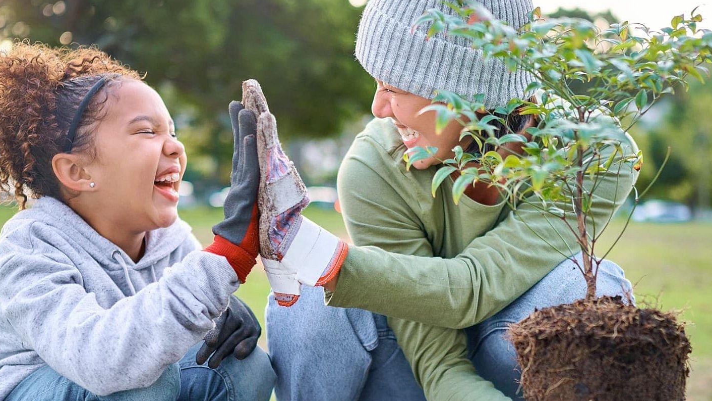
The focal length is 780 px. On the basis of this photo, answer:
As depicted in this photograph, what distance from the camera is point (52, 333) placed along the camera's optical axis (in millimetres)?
1777

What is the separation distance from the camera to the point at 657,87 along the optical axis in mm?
1576

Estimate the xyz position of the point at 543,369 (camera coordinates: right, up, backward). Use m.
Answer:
(0.38, -0.34, -1.59)

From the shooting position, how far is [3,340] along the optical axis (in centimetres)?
200

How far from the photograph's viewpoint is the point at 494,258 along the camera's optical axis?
2.13 metres

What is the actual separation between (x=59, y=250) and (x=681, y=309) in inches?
58.8

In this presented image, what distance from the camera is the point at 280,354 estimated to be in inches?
92.5

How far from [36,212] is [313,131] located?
19337mm

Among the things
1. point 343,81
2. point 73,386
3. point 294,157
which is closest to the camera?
point 73,386

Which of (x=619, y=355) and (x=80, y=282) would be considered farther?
(x=80, y=282)

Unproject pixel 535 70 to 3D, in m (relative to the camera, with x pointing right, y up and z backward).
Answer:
(0.39, 0.28, -1.70)

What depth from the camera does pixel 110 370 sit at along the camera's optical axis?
5.66 feet

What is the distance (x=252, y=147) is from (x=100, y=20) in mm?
16712

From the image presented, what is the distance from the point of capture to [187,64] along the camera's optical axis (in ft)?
61.0

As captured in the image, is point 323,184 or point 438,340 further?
point 323,184

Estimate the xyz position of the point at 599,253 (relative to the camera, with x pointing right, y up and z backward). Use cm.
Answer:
(285, -62, -920)

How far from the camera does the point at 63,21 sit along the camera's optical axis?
17.0 m

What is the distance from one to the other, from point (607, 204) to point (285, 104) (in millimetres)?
18474

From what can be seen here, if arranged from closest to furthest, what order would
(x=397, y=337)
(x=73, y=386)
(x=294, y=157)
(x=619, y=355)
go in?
(x=619, y=355) < (x=73, y=386) < (x=397, y=337) < (x=294, y=157)

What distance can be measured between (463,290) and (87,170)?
3.51 feet

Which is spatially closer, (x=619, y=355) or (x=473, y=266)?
(x=619, y=355)

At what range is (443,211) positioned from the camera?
93.9 inches

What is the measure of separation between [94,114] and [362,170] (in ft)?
2.53
